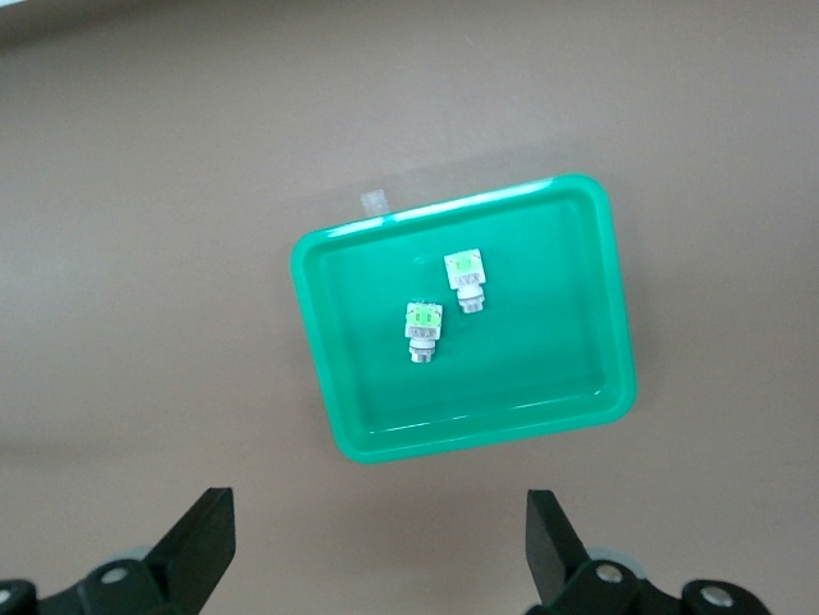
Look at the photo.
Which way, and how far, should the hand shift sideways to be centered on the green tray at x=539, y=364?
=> 14.9 centimeters right
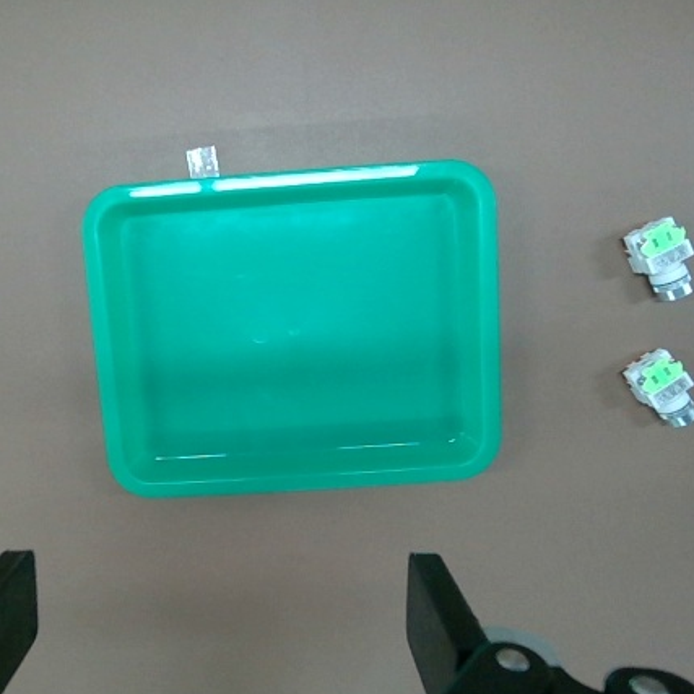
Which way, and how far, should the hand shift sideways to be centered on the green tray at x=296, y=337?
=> 3.8 centimeters right
